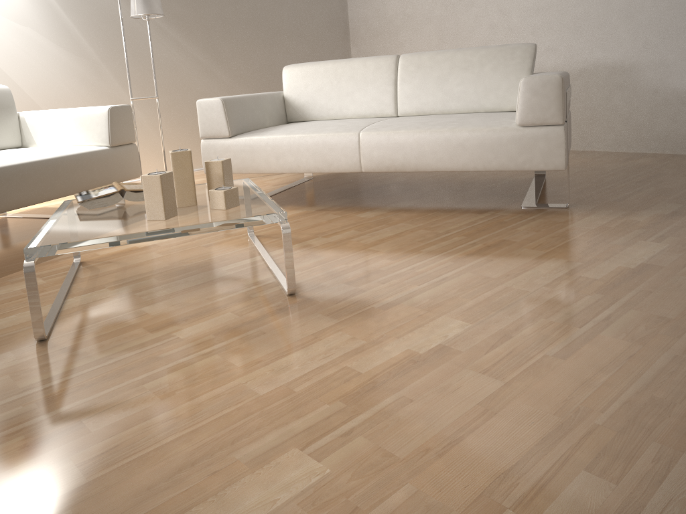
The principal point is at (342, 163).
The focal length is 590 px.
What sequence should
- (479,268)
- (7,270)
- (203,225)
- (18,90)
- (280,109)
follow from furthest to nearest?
(18,90) → (280,109) → (7,270) → (479,268) → (203,225)

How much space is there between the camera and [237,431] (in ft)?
3.51

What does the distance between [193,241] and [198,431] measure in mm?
1429

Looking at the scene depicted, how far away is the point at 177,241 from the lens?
2.46m

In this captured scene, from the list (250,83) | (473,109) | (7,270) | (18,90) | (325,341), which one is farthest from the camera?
(250,83)

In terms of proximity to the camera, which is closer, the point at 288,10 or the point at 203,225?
the point at 203,225

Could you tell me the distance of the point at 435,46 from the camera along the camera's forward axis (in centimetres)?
494

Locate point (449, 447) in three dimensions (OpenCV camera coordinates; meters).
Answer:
(0.18, 0.47, 0.98)

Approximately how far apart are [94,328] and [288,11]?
3.98 metres

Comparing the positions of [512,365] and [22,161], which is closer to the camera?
[512,365]

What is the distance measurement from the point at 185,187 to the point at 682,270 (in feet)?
5.00

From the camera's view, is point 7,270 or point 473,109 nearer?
point 7,270

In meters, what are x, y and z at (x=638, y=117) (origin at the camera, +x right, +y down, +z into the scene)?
(1.92, -0.30, 3.83)

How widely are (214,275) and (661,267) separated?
140 cm

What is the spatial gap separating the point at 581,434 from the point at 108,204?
161 cm

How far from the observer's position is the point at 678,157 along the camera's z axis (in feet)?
11.7

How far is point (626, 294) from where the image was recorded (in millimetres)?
1555

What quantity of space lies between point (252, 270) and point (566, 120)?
1495 millimetres

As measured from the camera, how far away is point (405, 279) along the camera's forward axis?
180 centimetres

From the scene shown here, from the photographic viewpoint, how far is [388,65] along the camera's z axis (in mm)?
3267

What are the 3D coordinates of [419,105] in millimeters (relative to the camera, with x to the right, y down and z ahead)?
(415, -313, 3175)

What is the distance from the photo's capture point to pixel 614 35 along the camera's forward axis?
386 centimetres

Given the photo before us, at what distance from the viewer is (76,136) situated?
9.86 feet
